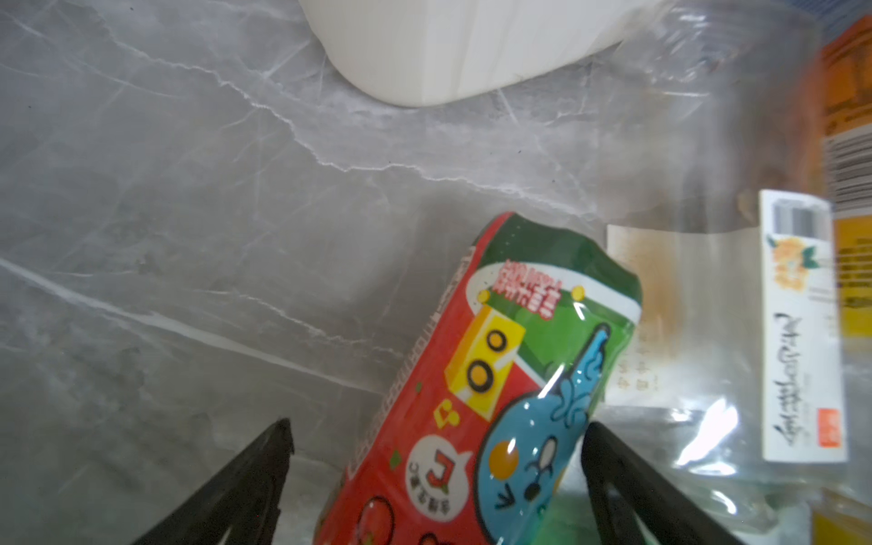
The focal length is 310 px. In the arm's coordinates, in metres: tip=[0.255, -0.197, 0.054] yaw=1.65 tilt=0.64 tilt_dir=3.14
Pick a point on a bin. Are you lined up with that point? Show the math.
Bin: pixel (448, 47)
Going straight down, the gripper lands at: (431, 445)
Gap right in the image ≈ 0.006 m
Gap up in the image ≈ 0.127 m
Image right, in the arm's axes = (cos(yaw), sin(yaw)) = (cos(1.65), sin(1.65)) = (-0.079, 0.997)
Image up, in the arm's axes = (-sin(yaw), cos(yaw)) = (-0.997, -0.079)
Move = gap right * image right + gap up * image up = 0.006 * (-0.079, 0.997) + 0.127 * (-0.997, -0.079) = (-0.127, -0.004) m
Target = tip + move = (0.255, -0.197) + (-0.127, -0.004) = (0.128, -0.201) m
Length of the move = sqrt((-0.127)^2 + (-0.004)^2) = 0.127 m
Lined up (within 0.02 m)? 0.127 >= 0.02, so no
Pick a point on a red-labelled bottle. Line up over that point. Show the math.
Red-labelled bottle: pixel (495, 377)
Going straight down, the gripper lands at: (431, 445)
Gap right in the image ≈ 0.016 m
Gap up in the image ≈ 0.021 m
Image right, in the arm's axes = (cos(yaw), sin(yaw)) = (cos(1.65), sin(1.65)) = (-0.079, 0.997)
Image up, in the arm's axes = (-sin(yaw), cos(yaw)) = (-0.997, -0.079)
Move = gap right * image right + gap up * image up = 0.016 * (-0.079, 0.997) + 0.021 * (-0.997, -0.079) = (-0.022, 0.014) m
Target = tip + move = (0.255, -0.197) + (-0.022, 0.014) = (0.233, -0.183) m
Length of the move = sqrt((-0.022)^2 + 0.014^2) = 0.026 m
Lined up to begin with (within 0.02 m)? 0.026 >= 0.02, so no
